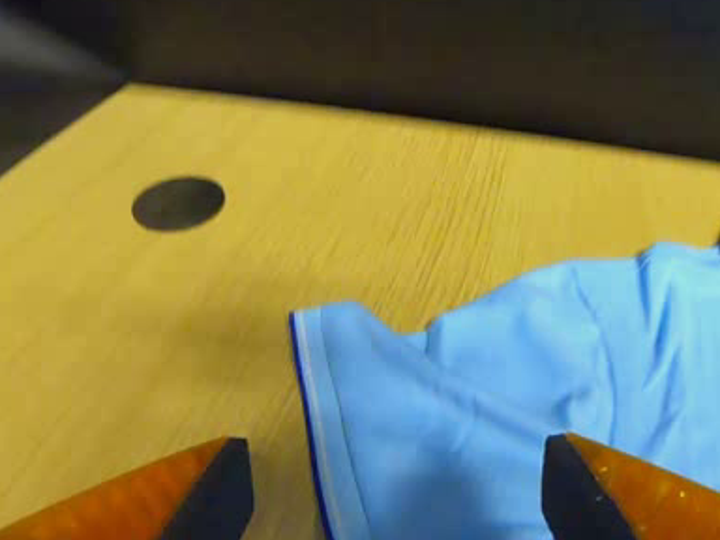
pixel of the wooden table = (44, 374)
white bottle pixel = Can't see any white bottle.
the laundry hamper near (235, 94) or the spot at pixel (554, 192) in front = No laundry hamper in view.
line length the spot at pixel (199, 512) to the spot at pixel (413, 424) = 10.9 centimetres.
